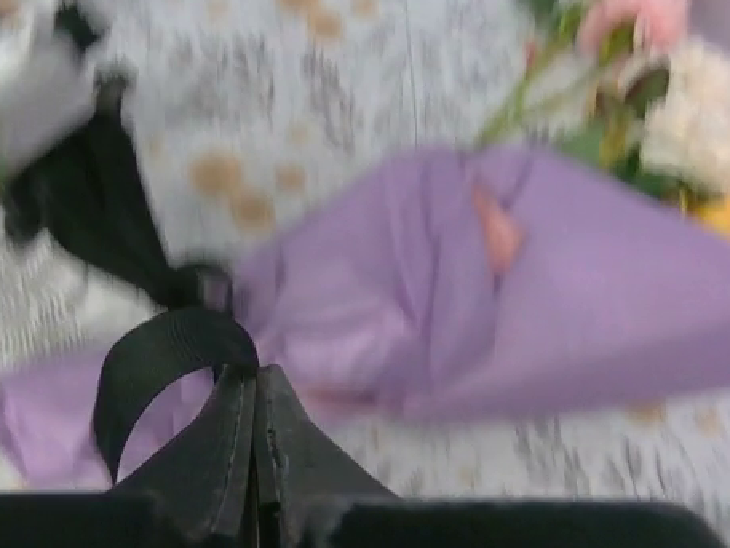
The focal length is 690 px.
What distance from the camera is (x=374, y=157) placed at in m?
0.515

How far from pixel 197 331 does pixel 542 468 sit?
1.120 feet

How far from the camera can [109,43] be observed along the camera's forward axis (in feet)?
1.746

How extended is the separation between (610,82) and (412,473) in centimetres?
30.6

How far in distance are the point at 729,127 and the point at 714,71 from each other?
4.7cm

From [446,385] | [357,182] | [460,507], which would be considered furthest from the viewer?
[357,182]

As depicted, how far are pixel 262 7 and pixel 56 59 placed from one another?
14.30 inches

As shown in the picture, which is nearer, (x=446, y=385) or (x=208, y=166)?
(x=446, y=385)

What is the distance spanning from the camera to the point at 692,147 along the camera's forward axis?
0.441 meters

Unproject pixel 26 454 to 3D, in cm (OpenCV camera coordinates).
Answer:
(-17.6, 9.4, 33.4)

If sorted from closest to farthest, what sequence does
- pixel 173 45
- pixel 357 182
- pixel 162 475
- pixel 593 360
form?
pixel 162 475 → pixel 593 360 → pixel 357 182 → pixel 173 45

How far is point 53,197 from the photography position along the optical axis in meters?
0.275

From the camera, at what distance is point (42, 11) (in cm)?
22.4

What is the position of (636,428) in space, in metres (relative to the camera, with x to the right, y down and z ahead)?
(0.166, 0.097, 0.455)

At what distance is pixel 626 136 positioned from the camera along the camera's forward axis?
47.6cm

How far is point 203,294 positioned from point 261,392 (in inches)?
8.98

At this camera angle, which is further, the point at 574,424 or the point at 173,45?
the point at 173,45

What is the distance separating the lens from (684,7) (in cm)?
54.0

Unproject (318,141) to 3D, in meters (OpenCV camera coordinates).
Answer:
(-0.036, -0.098, 0.515)

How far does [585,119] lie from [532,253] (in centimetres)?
20.7

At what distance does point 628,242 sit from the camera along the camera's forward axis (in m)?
0.387

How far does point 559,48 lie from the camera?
0.562m

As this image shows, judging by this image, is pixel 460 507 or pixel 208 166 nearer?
pixel 460 507
